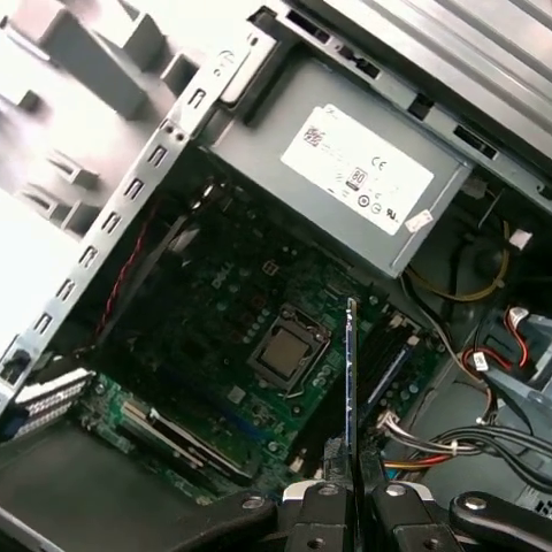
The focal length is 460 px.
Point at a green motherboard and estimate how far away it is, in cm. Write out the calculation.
Pixel: (219, 388)
Opposite edges: (179, 487), (337, 261)
Size in pixels = sqrt((337 - 179)^2 + (487 - 261)^2) = 276 px
Physical size: about 24.5 cm
Distance from the camera = focal length * physical size / size in pixels = 460 * 24.5 / 276 = 40.8 cm
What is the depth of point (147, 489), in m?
0.38
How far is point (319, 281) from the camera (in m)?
0.40
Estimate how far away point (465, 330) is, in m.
0.41
